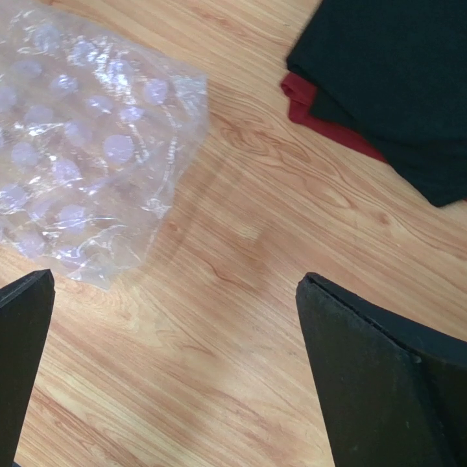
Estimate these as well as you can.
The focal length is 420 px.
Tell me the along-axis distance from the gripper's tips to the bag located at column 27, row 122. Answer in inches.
about 9.9 inches

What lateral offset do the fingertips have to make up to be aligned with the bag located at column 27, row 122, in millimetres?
139 millimetres to the left

